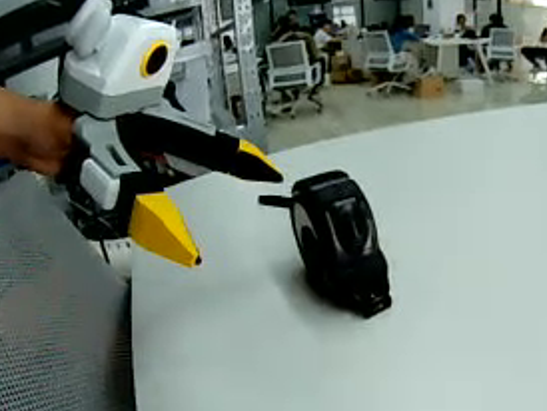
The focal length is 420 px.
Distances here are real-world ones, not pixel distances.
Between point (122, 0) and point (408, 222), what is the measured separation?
4.885ft

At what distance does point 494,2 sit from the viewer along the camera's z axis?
4.697 meters

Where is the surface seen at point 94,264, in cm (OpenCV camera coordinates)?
(-17.6, 4.9, 38.0)

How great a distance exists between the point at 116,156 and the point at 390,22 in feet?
19.277

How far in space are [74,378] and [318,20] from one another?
5828mm

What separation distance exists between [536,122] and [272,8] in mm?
5413

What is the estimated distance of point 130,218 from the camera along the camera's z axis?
22.2 centimetres

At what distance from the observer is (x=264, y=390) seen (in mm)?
244

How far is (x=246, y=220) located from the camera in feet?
1.577

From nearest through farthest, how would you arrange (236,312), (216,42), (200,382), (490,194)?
(200,382), (236,312), (490,194), (216,42)

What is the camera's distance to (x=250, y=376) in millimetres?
257

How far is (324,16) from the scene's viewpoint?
5391 mm

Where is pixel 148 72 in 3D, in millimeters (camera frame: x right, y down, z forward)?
(-93, -92, 282)

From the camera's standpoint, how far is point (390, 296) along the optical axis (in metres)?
0.287

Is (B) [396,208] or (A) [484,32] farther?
(A) [484,32]

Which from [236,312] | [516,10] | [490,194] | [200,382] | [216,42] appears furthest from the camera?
[516,10]

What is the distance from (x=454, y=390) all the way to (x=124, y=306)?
30.4 centimetres

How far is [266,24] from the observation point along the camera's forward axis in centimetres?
550.1

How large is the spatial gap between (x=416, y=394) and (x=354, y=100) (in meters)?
4.661

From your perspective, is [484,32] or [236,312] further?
[484,32]

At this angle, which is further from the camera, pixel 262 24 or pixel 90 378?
pixel 262 24

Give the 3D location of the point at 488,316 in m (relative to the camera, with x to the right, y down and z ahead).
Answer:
(0.142, 0.075, 0.251)

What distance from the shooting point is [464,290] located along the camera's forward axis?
0.283 meters
